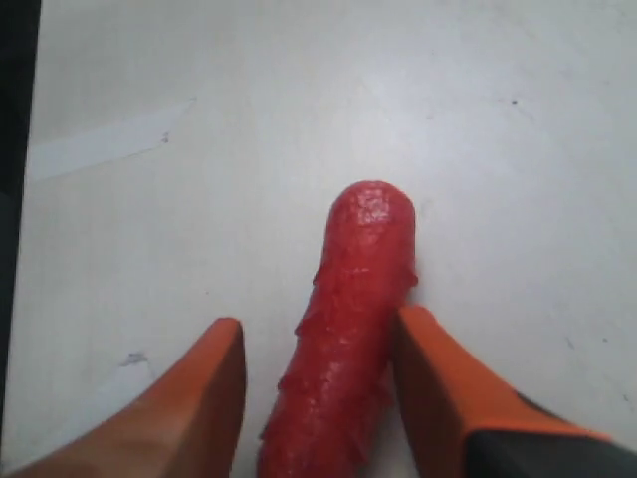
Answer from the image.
Farther one, point [464, 203] or the red ridged sausage at [348, 330]? point [464, 203]
Tell me how far into the scene point [289, 181] sits, measured from the camera. [meters] Just the number. 0.177
Estimate how far from the lens point [341, 356] is. [meters] Just the number. 0.116
For point [70, 349] and point [223, 455], whose distance to the camera is larger? point [70, 349]
what is distance of point [386, 175] to the camera
[meters] Just the number. 0.170
Judge whether point [106, 165] lies more than 0.08 m away from the camera. Answer yes or no. Yes.
Give an estimate of the distance between point [464, 203] and the red ridged sausage at [348, 330]. [meters] Just the number. 0.066
